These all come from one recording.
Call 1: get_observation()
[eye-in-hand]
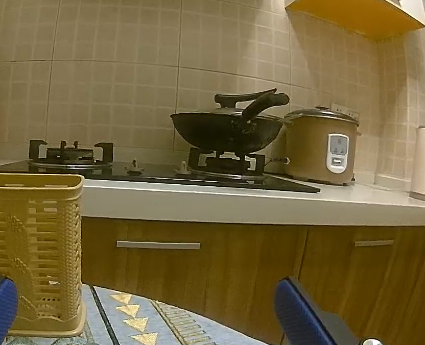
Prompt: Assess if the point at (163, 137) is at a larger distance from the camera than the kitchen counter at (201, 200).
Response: Yep

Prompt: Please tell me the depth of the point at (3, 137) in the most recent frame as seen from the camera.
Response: 934 millimetres

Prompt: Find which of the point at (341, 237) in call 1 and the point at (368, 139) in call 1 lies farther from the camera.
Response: The point at (368, 139) in call 1

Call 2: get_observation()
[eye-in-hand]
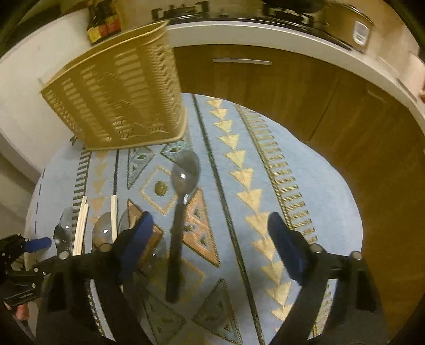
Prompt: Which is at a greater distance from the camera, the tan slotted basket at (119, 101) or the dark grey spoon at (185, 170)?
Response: The dark grey spoon

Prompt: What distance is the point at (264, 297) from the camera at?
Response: 124 millimetres

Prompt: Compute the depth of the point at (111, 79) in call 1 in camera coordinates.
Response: 1031 millimetres

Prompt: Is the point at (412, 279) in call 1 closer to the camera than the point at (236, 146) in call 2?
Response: Nope

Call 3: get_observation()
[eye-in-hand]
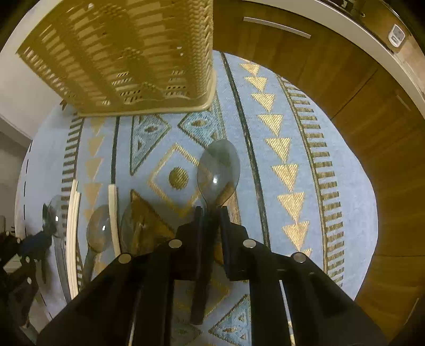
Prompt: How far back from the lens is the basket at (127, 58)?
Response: 85 millimetres

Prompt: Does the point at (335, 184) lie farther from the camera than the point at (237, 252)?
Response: Yep

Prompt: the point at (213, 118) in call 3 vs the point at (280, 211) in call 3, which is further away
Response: The point at (213, 118) in call 3

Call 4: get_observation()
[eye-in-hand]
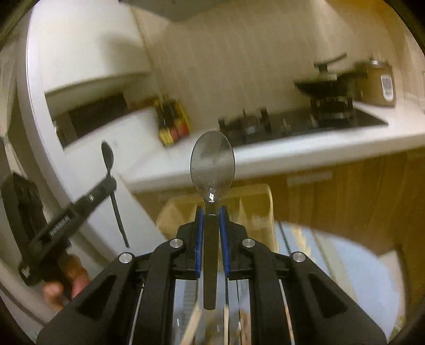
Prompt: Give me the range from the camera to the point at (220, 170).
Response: 137 millimetres

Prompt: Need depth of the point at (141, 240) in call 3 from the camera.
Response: 128 millimetres

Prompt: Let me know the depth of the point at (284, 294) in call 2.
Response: 123 millimetres

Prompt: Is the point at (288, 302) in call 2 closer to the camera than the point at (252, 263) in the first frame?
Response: Yep

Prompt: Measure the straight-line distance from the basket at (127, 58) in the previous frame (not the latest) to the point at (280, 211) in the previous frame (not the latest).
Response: 174 millimetres

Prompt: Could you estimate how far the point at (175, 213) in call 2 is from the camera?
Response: 173 millimetres

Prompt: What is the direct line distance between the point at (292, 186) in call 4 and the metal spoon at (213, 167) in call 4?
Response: 393 millimetres

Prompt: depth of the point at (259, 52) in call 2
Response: 301 millimetres

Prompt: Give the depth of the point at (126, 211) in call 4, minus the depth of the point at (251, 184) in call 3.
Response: 499 millimetres

